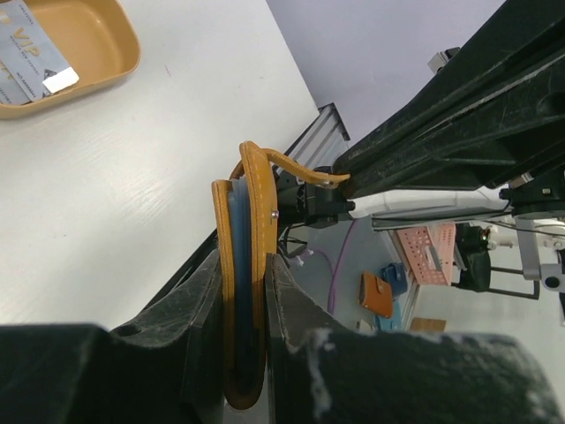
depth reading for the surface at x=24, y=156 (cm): 36.4
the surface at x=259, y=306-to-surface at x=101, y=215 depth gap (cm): 30.7
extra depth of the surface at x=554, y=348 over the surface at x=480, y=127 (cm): 218.6
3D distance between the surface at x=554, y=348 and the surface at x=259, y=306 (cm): 286.3
